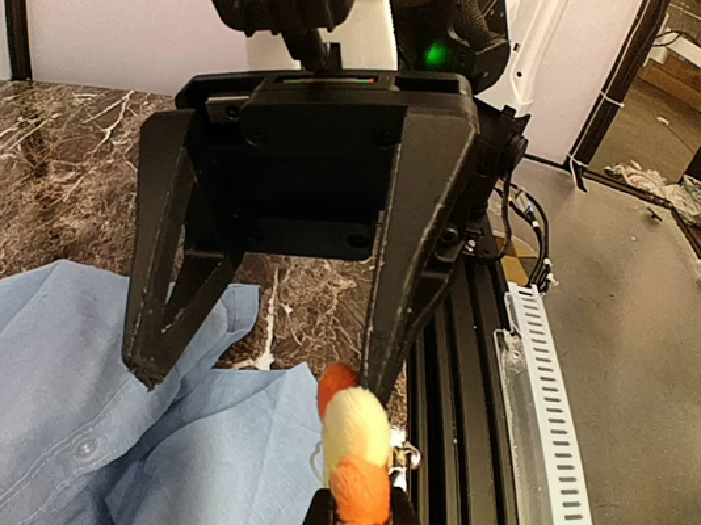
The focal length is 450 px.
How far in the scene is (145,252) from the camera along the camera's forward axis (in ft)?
0.357

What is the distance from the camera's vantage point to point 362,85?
128 millimetres

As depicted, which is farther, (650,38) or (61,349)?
(650,38)

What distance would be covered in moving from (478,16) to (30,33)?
801 mm

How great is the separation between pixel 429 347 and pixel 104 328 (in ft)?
0.876

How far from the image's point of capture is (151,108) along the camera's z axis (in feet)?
1.881

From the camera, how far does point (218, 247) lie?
15.4 centimetres

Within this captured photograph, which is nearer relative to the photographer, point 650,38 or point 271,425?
point 271,425

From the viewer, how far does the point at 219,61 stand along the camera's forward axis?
25.36 inches

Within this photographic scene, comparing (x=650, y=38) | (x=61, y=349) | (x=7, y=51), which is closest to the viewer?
(x=61, y=349)

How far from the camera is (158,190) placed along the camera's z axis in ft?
0.379

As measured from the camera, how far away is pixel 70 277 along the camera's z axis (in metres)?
0.230

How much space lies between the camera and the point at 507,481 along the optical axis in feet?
0.969

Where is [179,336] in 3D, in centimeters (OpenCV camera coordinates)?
(-5.0, 2.1, 12.3)

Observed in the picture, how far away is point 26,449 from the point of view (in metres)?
0.139

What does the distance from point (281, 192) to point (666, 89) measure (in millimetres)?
5892

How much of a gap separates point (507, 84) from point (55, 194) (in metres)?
0.474

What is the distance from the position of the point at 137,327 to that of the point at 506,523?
11.35 inches

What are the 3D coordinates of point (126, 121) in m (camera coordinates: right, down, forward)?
(-0.300, -0.192, 0.536)

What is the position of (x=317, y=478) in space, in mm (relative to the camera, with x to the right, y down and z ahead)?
(-21, 137, 263)

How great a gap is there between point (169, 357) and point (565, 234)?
0.563 metres

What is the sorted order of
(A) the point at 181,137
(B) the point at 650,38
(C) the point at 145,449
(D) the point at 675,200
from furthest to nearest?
(D) the point at 675,200 > (B) the point at 650,38 > (C) the point at 145,449 > (A) the point at 181,137

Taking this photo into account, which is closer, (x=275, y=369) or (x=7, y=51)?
(x=275, y=369)
